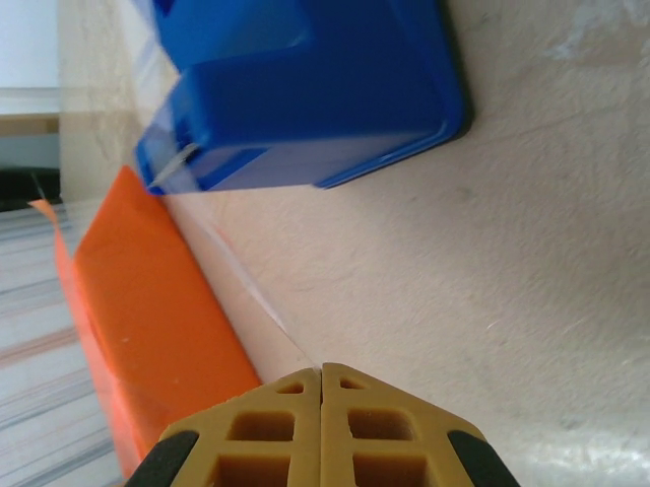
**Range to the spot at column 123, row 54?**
29.7 centimeters

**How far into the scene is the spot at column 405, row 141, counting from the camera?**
9.7 centimeters

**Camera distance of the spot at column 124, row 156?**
36.4 centimeters

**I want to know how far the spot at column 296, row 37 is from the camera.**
7.6 centimeters

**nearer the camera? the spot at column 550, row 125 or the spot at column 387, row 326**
The spot at column 550, row 125

